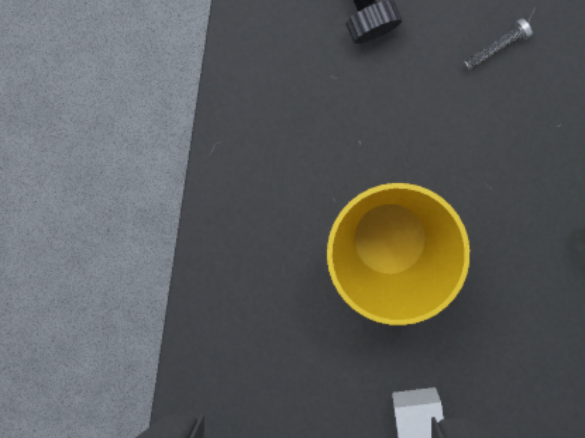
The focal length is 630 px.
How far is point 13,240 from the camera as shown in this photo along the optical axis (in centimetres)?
144.4

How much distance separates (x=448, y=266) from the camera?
395mm

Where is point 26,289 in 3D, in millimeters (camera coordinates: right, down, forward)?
(-586, 154, 1448)

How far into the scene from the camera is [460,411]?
47.9cm

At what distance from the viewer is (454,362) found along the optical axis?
478 mm

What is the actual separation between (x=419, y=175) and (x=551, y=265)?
120 mm

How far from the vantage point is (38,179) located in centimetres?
143.1

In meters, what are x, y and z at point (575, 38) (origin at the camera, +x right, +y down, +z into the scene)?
(0.211, -0.134, 0.455)

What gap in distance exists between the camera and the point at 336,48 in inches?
18.65

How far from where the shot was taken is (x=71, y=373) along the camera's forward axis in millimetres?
1447

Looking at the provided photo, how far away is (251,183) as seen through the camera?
486 mm

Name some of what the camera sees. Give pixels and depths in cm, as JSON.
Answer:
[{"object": "bolt", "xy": [370, 11], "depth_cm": 43.3}, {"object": "block", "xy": [416, 418], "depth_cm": 45.0}, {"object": "cup", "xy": [398, 254], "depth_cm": 47.4}]
